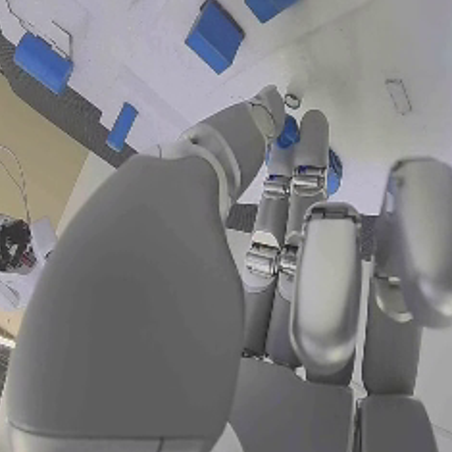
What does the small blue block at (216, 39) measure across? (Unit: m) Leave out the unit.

0.021

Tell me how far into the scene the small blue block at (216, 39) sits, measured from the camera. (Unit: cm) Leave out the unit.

10.5

